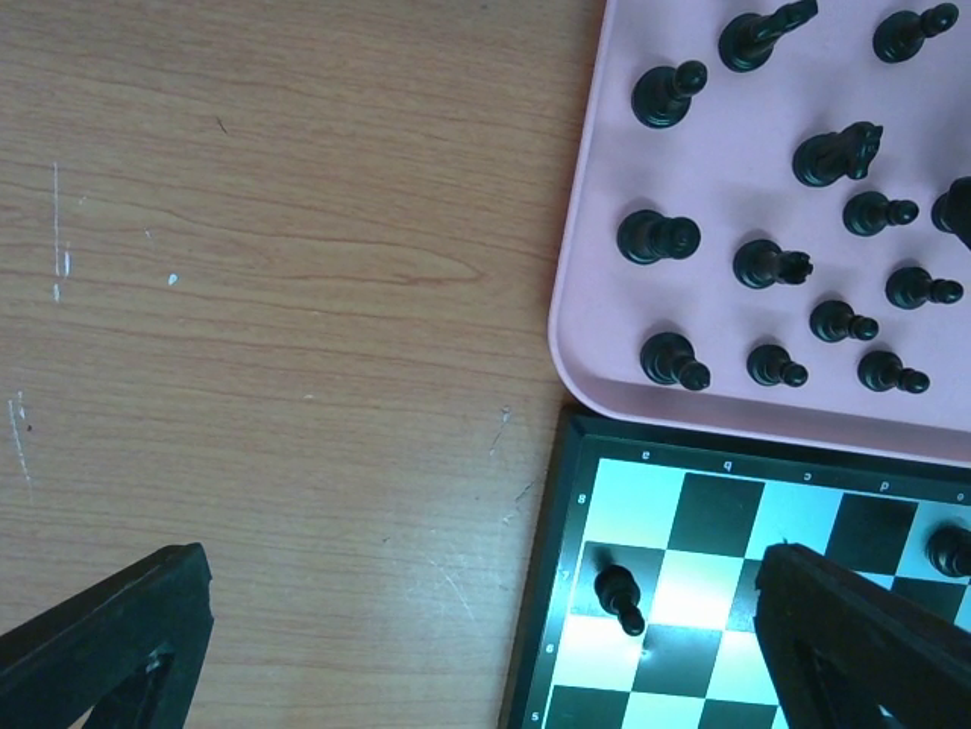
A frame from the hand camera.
For the fingers to point right at the small black pawn at pixel 901,34, the wrist-cam view says move up.
The sideways and vertical offset from the gripper's axis to the pink tray at pixel 719,167 is 8 cm to the right and 5 cm up.
The Euclidean distance from the gripper fingertips to the board at pixel 678,508 is 15 cm.
In this image, the small black pawn at pixel 901,34 sits on the gripper's right.
The remaining forward travel before the fingers are even with the pink tray at pixel 719,167 is 15 cm.
Seen from the camera, the small black pawn at pixel 901,34 lies at a depth of 20 cm.
